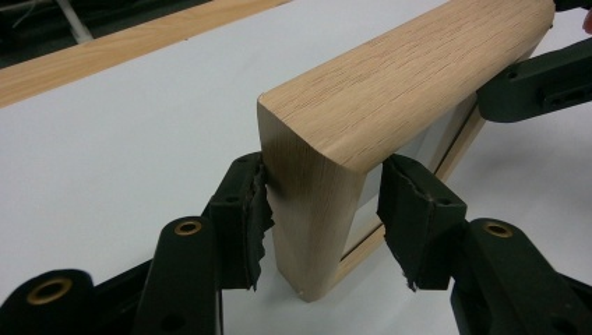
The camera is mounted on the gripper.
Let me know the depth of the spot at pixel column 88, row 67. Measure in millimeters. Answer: 310 millimeters.
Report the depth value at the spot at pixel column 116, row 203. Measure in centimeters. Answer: I'd say 19.5 centimeters.
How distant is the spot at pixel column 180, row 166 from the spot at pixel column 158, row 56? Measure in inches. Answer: roughly 5.5 inches
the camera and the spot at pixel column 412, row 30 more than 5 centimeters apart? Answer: yes
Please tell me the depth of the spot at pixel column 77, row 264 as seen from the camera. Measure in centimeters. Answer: 17.2 centimeters, roughly.
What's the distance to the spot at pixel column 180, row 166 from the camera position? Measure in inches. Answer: It's 8.4 inches away.
